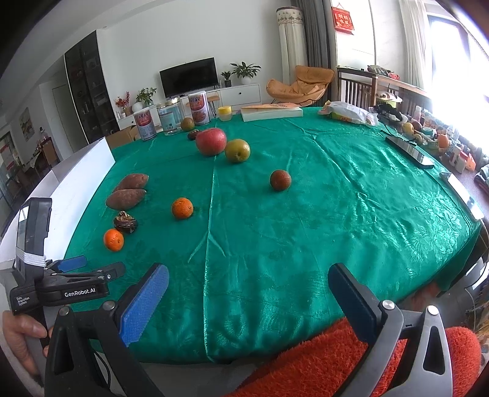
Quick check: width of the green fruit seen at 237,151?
4.9 centimeters
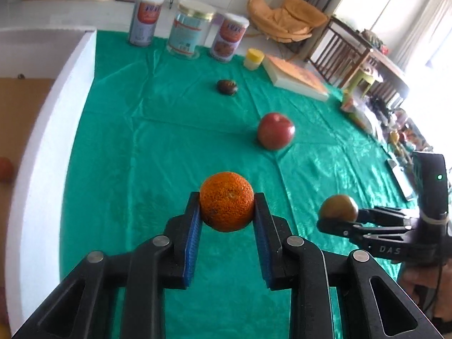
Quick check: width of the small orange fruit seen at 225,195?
2.8 centimeters
